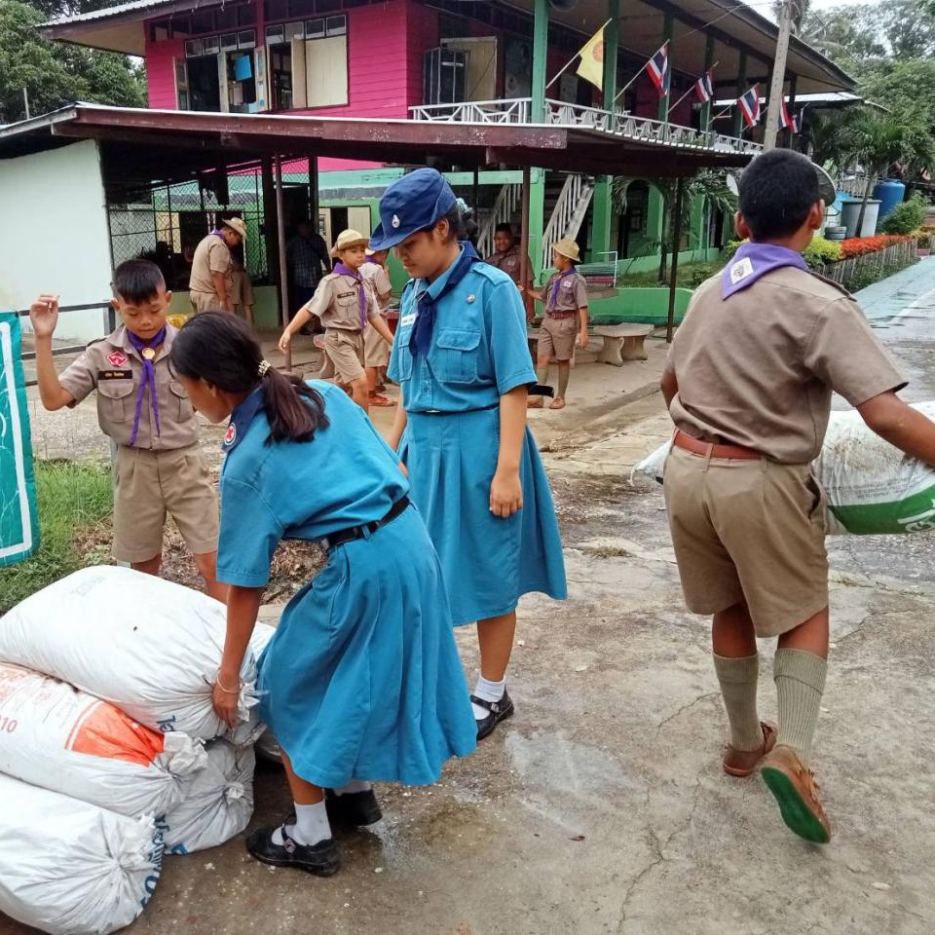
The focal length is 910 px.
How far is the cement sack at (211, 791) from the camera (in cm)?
228.9
